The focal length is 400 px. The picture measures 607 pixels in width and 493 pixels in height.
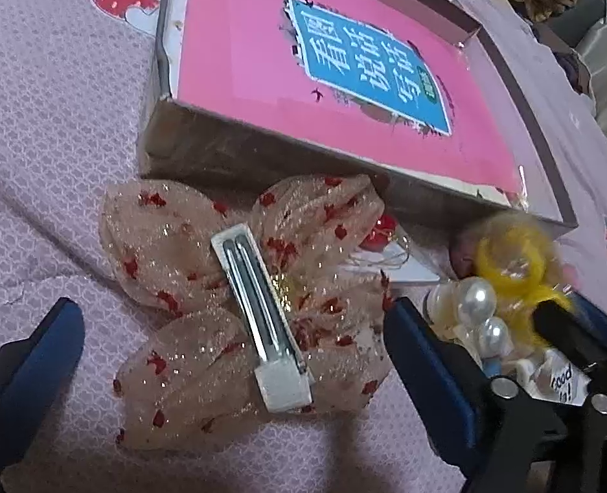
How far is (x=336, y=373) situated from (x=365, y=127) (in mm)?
144

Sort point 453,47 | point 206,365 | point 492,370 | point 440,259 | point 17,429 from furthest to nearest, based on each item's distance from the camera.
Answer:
point 453,47 → point 440,259 → point 492,370 → point 206,365 → point 17,429

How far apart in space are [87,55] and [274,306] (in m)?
0.132

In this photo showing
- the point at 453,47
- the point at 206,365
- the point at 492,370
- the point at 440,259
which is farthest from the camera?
the point at 453,47

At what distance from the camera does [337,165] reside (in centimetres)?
13.8

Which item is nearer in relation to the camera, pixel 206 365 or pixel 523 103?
pixel 206 365

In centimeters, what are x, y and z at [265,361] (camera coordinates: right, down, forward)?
(-0.8, 2.7, 9.2)

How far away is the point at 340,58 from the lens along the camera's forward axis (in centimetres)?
22.0

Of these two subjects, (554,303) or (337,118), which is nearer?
(554,303)

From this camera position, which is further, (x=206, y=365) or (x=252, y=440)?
(x=252, y=440)

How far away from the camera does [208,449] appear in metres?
0.116

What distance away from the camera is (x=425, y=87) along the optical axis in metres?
0.263

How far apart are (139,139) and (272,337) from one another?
88 mm

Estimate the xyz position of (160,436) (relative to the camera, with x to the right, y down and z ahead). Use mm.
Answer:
(-34, 50, 90)

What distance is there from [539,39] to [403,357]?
1.809 meters

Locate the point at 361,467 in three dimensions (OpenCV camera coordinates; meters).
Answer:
(0.027, 0.089, 0.143)

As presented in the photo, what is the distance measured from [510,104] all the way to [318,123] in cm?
23.5

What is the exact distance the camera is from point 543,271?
0.560 ft

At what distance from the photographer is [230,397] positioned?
9.5 centimetres

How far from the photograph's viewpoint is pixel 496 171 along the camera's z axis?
28.1cm

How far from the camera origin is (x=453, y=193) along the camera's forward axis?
171 mm

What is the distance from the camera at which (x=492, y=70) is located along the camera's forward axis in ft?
1.085

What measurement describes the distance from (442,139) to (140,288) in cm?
22.0
